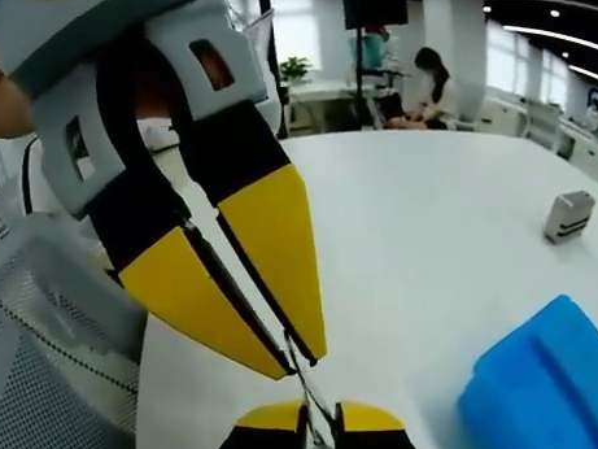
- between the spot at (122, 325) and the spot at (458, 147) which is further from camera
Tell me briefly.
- The spot at (458, 147), it's more distant.
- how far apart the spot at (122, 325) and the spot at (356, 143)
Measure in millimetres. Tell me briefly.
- I'd say 558 mm.
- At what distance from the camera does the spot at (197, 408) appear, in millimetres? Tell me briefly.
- It's 152 mm away.
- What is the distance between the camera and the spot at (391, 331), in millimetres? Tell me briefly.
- I'd estimate 193 mm.
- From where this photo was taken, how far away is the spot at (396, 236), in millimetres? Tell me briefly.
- Maybe 295 mm.
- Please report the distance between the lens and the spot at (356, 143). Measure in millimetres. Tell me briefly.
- 596 mm from the camera.
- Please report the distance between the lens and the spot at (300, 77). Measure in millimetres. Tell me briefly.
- The camera is 2635 mm from the spot at (300, 77).
